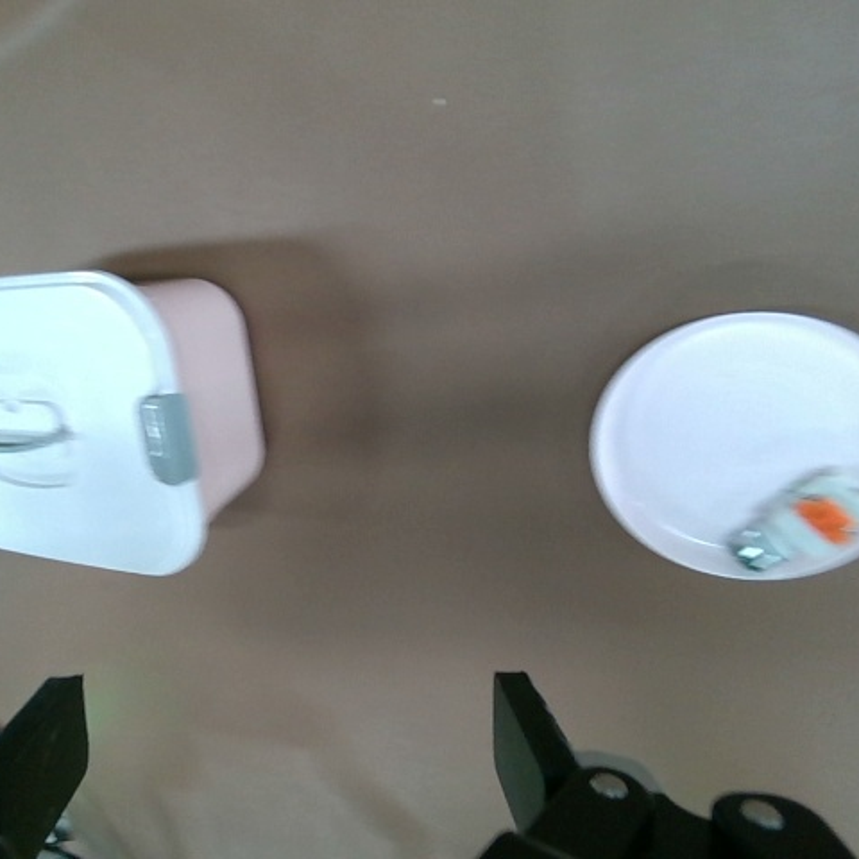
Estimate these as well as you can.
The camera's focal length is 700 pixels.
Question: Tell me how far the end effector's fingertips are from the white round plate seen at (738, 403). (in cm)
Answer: About 40.3 centimetres.

